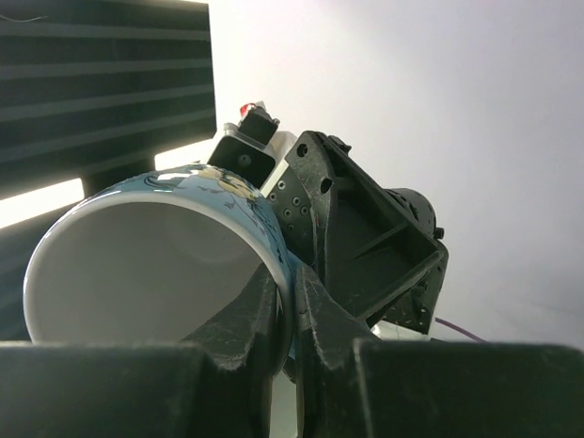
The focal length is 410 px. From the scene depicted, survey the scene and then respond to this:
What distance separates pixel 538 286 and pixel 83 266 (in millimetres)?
732

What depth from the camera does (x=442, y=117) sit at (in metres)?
0.652

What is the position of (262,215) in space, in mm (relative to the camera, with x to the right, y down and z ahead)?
(-10, -1, 142)

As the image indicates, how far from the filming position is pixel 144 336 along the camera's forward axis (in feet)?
0.529

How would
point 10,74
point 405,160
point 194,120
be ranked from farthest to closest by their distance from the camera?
1. point 194,120
2. point 10,74
3. point 405,160

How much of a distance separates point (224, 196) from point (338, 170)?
0.111 meters

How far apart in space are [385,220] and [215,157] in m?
0.124

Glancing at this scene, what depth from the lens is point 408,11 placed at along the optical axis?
0.618m

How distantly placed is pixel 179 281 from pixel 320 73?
2.048 feet

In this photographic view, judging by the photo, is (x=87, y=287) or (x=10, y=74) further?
(x=10, y=74)

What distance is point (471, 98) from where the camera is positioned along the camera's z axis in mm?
622

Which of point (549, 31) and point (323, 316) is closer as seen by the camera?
point (323, 316)

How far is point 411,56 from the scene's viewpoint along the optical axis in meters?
0.640

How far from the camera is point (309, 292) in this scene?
107 mm

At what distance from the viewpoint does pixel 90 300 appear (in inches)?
5.83

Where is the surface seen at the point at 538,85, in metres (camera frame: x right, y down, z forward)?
(0.351, -0.191, 0.573)

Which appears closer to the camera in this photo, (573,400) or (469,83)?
(573,400)

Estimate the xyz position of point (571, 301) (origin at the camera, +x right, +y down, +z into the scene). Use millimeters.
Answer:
(461, 136, 664)

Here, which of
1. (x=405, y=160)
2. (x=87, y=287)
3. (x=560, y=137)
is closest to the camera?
(x=87, y=287)

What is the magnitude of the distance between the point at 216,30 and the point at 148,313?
753 mm

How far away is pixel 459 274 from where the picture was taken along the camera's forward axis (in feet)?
2.426

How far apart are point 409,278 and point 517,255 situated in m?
0.591

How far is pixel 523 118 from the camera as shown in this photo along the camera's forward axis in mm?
598
